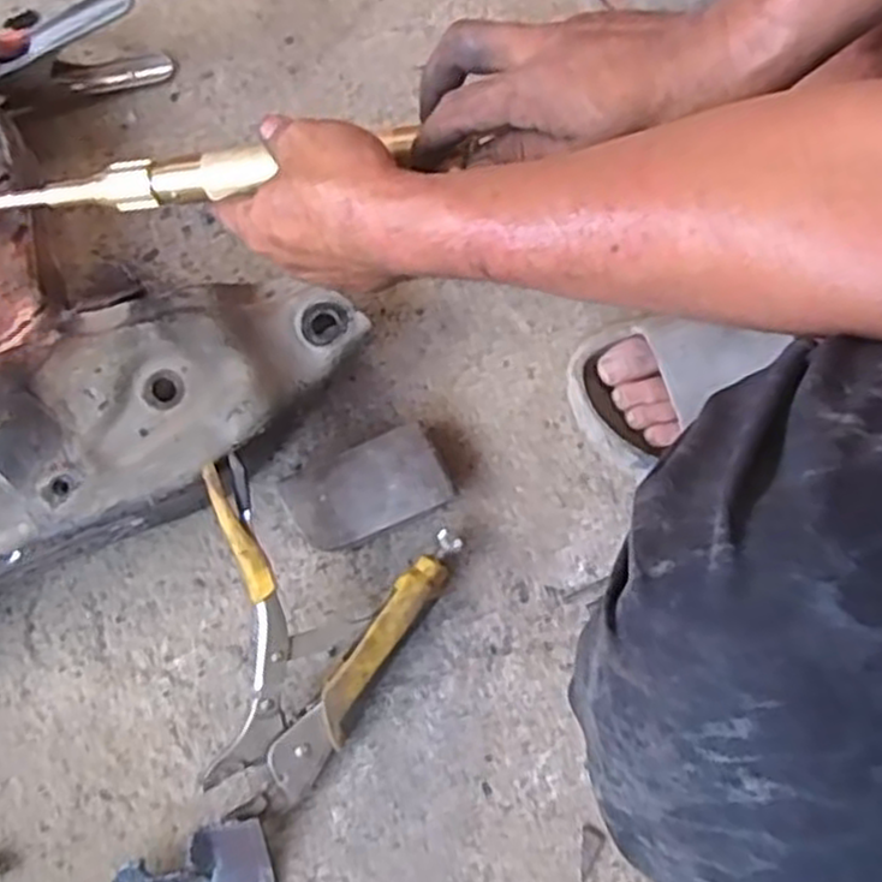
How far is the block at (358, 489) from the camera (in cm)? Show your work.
Edges: (294, 523), (440, 456)
True span ≈ 10.7 cm
Span in the image = sqrt((440 - 294)^2 + (523 - 456)^2) = 161 px
Focal length ≈ 900 px
Distance = focal length * true span / span in the image = 900 * 10.7 / 161 = 59.8 cm
